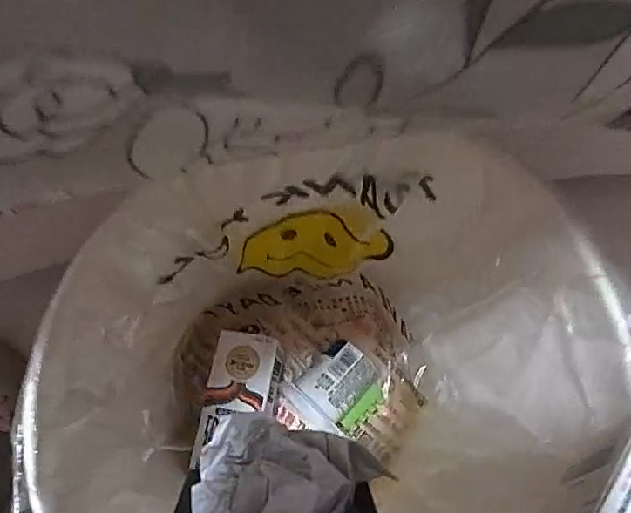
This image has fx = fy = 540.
Estimate the distance that separates the white trash bin at (537,336) and the point at (572,118). Round it.

16 centimetres

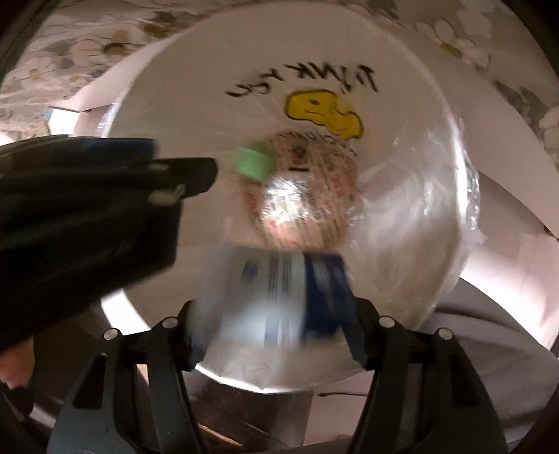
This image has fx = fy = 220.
Estimate the distance that separates the point at (370,146) and the bin at (402,217). Round it.

9 centimetres

